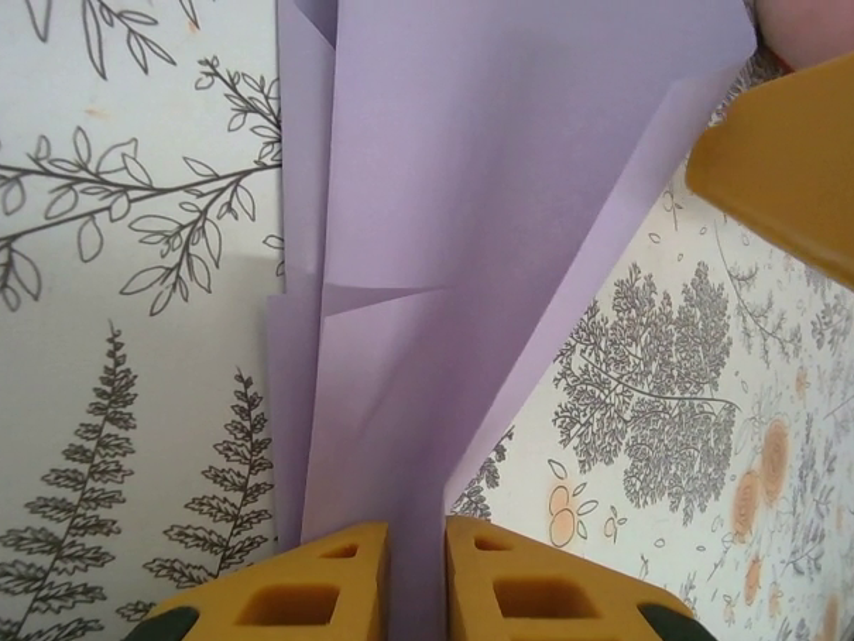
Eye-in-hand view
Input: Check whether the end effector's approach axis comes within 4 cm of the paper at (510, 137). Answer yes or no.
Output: no
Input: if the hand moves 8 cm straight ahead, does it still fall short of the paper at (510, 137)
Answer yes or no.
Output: no
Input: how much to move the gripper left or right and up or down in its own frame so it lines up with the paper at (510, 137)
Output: right: 1.6 cm and up: 6.2 cm
